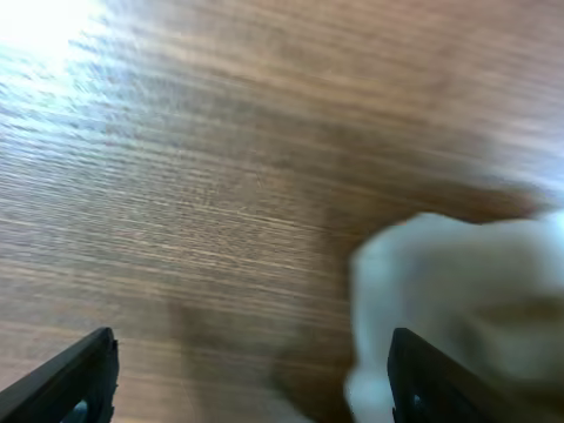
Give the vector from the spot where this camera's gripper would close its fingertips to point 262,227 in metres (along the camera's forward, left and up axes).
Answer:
(0.030, -0.001, 0.029)

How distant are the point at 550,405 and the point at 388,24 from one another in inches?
5.87

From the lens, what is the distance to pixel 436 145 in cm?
12.8

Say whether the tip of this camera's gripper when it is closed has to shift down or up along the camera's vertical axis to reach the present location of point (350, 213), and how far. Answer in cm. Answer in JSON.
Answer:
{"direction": "up", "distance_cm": 3.3}

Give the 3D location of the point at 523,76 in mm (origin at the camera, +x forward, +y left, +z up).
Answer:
(127, -78, 43)

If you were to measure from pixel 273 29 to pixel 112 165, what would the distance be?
0.209 feet

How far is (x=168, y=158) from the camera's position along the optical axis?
0.117 meters

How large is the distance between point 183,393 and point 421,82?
5.20 inches

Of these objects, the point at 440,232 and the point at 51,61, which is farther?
the point at 440,232

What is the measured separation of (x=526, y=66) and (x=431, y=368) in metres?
0.105

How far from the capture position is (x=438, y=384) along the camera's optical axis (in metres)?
0.073

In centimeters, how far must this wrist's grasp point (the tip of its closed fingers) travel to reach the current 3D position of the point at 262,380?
5.0

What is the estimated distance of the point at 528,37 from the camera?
4.92 inches

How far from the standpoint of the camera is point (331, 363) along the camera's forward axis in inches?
5.48

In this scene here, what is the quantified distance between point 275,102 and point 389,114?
3.7 centimetres

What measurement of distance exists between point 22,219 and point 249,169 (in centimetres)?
7.3

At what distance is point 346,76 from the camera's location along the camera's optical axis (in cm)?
11.9

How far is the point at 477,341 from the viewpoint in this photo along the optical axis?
0.466 feet

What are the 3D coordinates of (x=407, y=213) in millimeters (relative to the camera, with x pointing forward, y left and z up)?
(131, -42, -1)

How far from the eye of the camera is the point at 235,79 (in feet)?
0.377

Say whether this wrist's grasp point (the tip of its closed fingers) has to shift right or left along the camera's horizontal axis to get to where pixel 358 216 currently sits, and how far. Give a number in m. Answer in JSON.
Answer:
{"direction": "right", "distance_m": 0.033}

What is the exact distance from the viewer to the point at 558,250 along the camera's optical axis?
14.1 cm

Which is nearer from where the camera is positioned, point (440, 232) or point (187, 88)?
point (187, 88)

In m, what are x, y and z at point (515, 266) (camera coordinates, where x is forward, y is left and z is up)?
(0.139, -0.082, -0.019)
